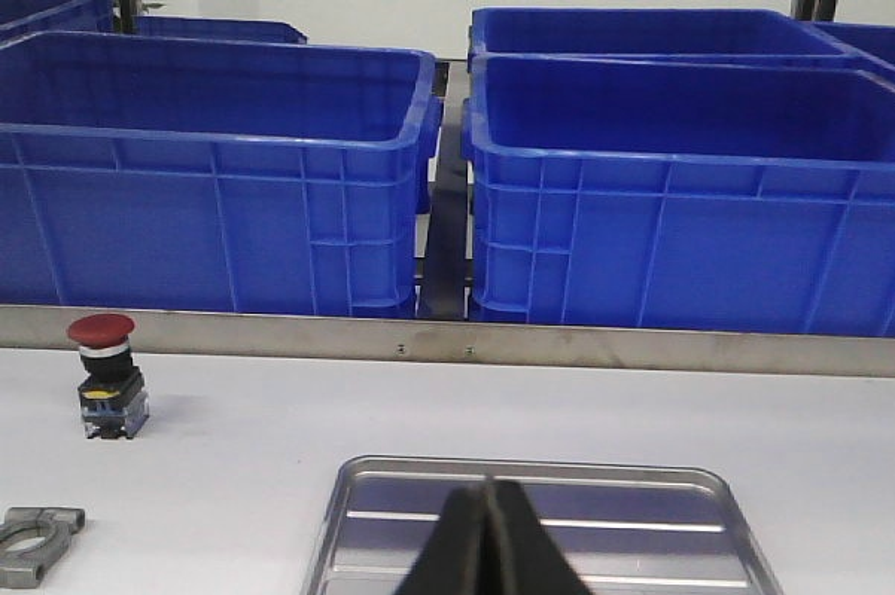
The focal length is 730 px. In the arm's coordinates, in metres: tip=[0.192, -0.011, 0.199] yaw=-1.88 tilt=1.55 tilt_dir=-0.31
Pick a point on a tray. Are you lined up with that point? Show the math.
Tray: at (660, 542)
Going straight down, the gripper lands: below the image
Offset right in the image ~ 0.109 m
Offset up in the image ~ 0.242 m
Image right, in the arm's axes = (cos(yaw), sin(yaw)) = (cos(-1.88), sin(-1.88)) = (-0.304, -0.953)
Image up, in the arm's axes = (-sin(yaw), cos(yaw)) = (0.953, -0.304)
Move = offset right * image right + offset up * image up = 0.109 * (-0.304, -0.953) + 0.242 * (0.953, -0.304) = (0.197, -0.177) m
Goal = tip + move = (0.192, -0.011) + (0.197, -0.177) = (0.389, -0.188) m
Length of the move = sqrt(0.197**2 + (-0.177)**2) = 0.265 m
Lined up (within 0.02 m)? 0.265 >= 0.02, so no
